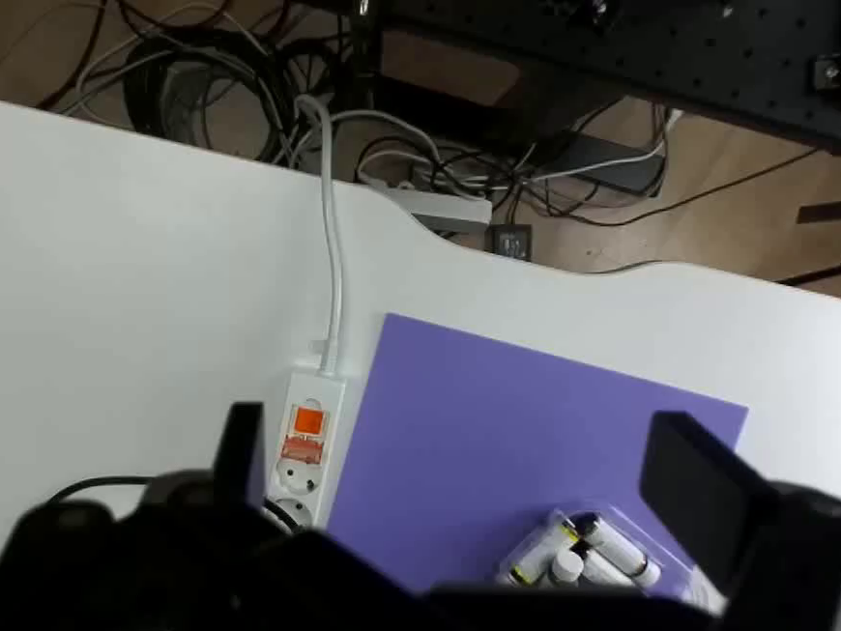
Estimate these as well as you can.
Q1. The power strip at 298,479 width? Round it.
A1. 5 cm

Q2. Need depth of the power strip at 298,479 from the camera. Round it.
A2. 61 cm

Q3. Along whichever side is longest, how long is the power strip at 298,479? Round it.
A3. 13 cm

